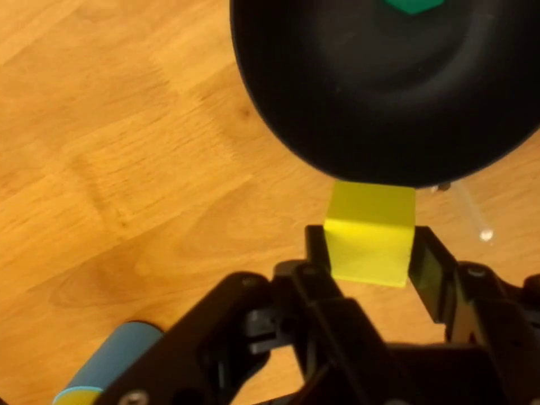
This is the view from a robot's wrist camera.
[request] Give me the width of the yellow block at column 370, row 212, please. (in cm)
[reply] about 3.4 cm
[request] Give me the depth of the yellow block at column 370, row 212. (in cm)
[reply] about 16.1 cm
